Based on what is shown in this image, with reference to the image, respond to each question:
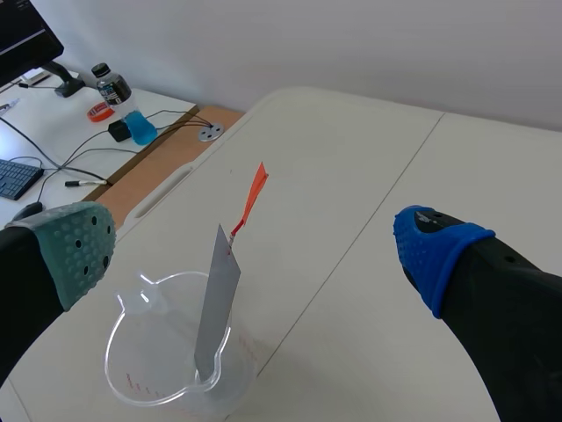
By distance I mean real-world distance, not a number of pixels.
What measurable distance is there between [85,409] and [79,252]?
0.294 metres

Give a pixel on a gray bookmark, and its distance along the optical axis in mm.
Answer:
(219, 300), 229 mm

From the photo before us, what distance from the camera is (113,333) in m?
0.246

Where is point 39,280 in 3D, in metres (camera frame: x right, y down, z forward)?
(-0.060, 0.017, 0.082)

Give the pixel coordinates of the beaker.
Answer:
(170, 364)

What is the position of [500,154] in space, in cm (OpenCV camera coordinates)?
(23.2, -5.9, 36.8)

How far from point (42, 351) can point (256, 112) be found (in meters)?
0.409

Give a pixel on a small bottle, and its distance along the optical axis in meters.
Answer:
(112, 88), 0.852 meters

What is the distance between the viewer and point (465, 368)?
0.825 feet

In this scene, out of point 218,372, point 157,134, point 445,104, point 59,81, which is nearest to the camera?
point 218,372

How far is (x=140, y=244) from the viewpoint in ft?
1.368

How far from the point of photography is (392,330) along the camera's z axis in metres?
0.283

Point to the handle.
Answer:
(254,188)

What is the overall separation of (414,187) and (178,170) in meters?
0.332

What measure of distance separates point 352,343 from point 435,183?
192 millimetres

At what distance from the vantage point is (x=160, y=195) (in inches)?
18.91

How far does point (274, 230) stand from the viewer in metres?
0.382

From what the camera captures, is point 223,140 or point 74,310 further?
point 223,140

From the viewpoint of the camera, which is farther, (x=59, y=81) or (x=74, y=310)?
(x=59, y=81)

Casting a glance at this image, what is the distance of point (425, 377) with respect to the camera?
0.255 meters

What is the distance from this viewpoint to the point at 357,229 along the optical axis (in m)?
0.354
